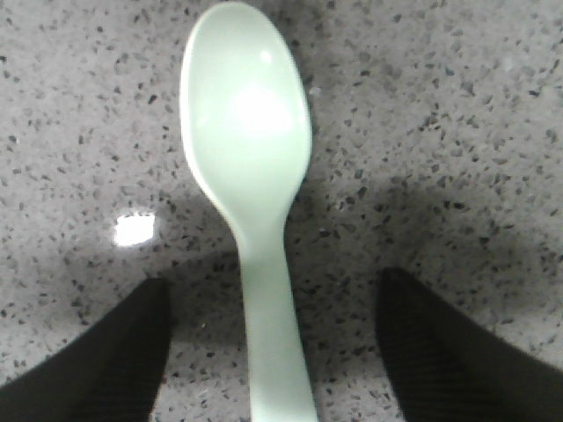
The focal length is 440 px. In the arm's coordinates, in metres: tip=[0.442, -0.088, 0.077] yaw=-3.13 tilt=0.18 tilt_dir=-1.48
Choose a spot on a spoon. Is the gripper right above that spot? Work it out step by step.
Spoon: pixel (243, 103)
Going straight down, the gripper lands at: (273, 301)
Error right in the picture ≈ -0.007 m
Error up in the picture ≈ 0.053 m
Picture right, in the arm's axes = (cos(yaw), sin(yaw)) = (cos(-3.13), sin(-3.13)) = (-1.000, -0.012)
Picture up, in the arm's axes = (-sin(yaw), cos(yaw)) = (0.012, -1.000)
Move = error right * picture right + error up * picture up = -0.007 * (-1.000, -0.012) + 0.053 * (0.012, -1.000) = (0.008, -0.053) m
New position = tip + move = (0.442, -0.088) + (0.008, -0.053) = (0.450, -0.141) m
Distance to move = sqrt(0.008^2 + (-0.053)^2) = 0.054 m
Lined up (within 0.02 m)? 0.054 >= 0.02, so no
